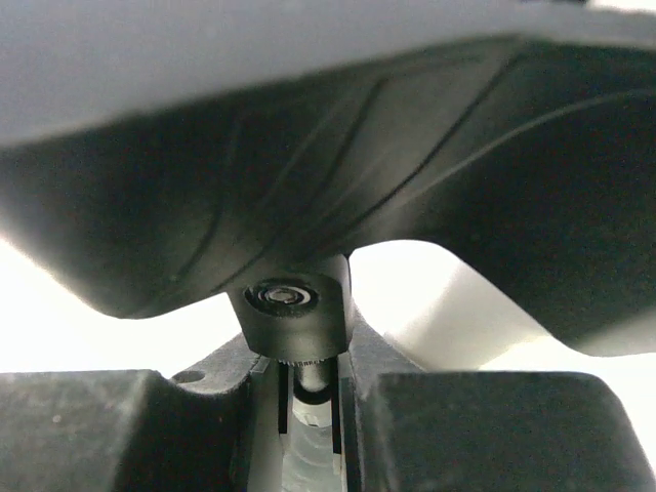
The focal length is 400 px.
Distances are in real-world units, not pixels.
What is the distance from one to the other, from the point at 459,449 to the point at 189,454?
0.030 meters

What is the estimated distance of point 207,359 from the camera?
8.5cm

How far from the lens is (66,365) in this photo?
296 mm

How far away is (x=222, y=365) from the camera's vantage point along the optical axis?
0.081m

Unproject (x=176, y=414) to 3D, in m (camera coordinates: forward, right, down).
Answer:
(0.040, -0.015, 0.017)

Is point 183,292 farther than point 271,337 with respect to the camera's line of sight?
No

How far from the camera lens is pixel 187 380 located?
0.235ft

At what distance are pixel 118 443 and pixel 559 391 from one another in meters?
0.035

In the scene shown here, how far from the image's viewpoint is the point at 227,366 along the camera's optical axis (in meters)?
0.080

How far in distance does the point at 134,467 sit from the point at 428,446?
24mm

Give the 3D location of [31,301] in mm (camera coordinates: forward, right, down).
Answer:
(323, -244, 44)

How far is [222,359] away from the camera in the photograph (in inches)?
3.32

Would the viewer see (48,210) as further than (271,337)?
No

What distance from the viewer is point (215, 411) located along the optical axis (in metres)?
0.044

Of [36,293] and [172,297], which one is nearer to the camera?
[172,297]

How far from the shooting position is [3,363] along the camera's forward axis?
300 mm

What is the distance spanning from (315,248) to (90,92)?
0.106 ft

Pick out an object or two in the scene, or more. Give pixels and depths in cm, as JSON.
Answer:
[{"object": "knurled post", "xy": [298, 361], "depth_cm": 8.6}]
